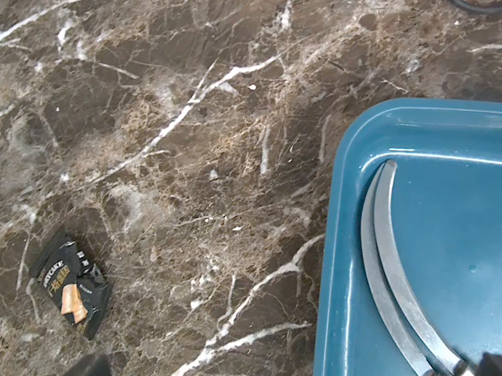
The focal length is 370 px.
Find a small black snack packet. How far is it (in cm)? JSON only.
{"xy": [69, 275], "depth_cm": 30.5}
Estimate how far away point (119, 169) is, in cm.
33.7
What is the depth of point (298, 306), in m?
0.314
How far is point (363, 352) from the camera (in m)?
0.300
